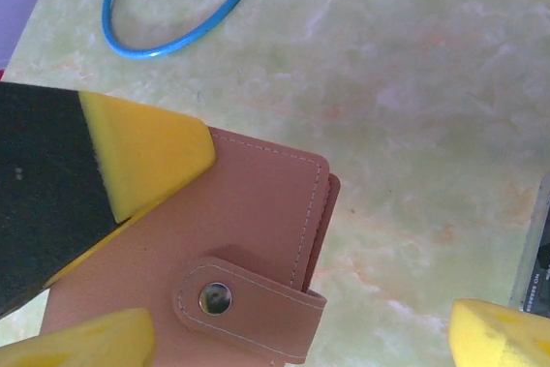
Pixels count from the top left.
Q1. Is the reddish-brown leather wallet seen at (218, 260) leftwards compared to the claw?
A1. yep

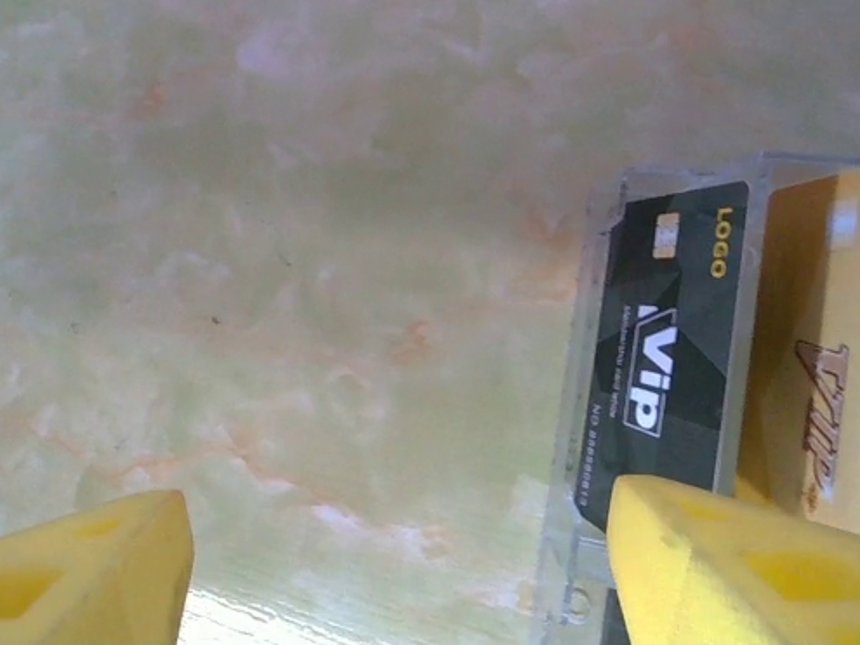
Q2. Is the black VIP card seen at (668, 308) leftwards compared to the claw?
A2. nope

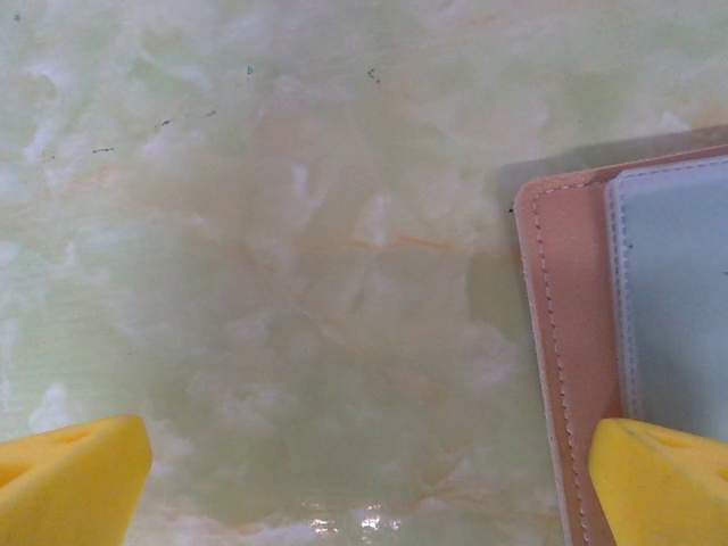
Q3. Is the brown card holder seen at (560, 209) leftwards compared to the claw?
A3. nope

